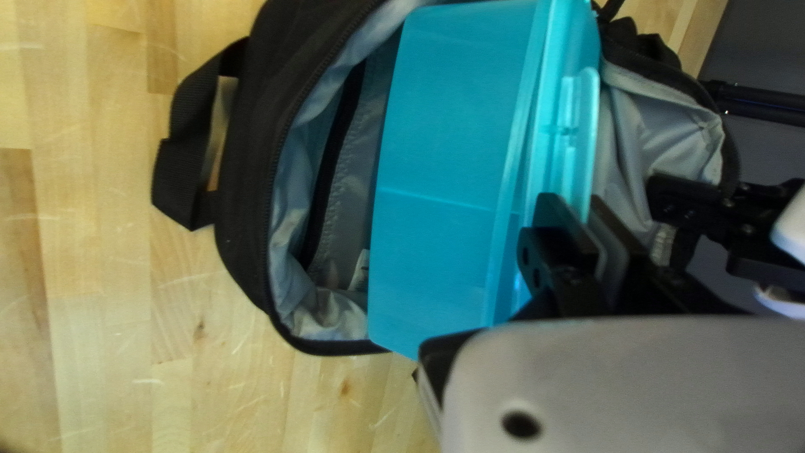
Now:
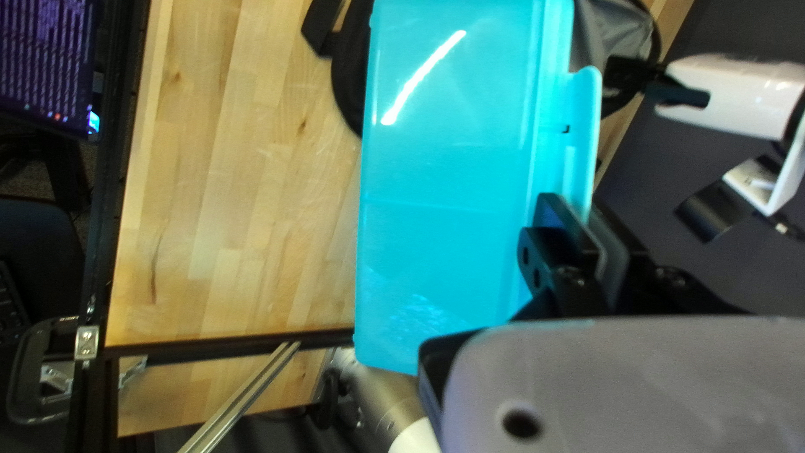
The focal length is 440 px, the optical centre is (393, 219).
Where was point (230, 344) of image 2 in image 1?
out of view
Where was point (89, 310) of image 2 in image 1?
out of view
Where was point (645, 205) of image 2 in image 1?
hidden
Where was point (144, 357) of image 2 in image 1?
out of view
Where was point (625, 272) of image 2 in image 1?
on the gripper
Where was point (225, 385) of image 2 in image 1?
out of view
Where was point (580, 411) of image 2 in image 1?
on the gripper
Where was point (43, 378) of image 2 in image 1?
out of view
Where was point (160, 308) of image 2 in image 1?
out of view
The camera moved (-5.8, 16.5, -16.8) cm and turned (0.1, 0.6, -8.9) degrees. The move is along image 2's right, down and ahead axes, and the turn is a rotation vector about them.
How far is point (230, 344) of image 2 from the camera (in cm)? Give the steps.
In image 1: out of view, so can't triangulate
Depth by eye ≈ 57.8 cm
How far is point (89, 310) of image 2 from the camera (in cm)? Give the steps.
In image 1: out of view, so can't triangulate
Depth by eye ≈ 48.0 cm
